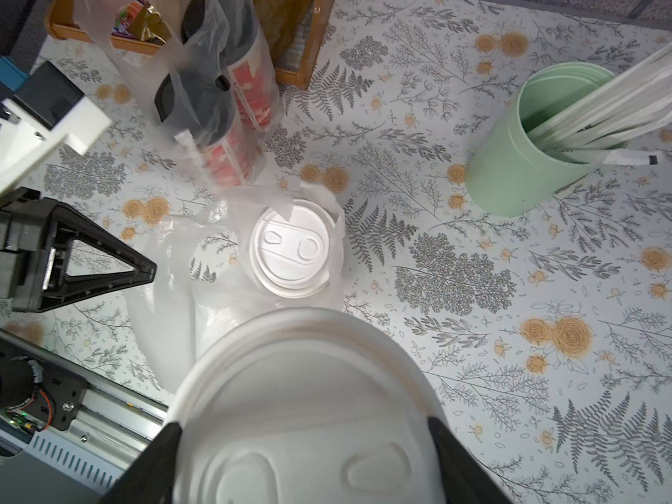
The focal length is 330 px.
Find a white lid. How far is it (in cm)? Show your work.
Pixel: (289, 243)
Edge pixels: (250, 245), (329, 251)
Span in the image = sqrt((329 - 250)^2 + (251 - 245)^2) = 79 px
Real span ≈ 7.1 cm
Distance = focal length * real span / span in the image = 330 * 7.1 / 79 = 29.7 cm
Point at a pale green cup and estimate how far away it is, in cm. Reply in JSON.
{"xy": [513, 175], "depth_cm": 37.2}
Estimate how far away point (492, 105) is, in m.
0.495
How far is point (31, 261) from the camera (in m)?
0.209
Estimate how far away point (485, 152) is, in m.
0.410
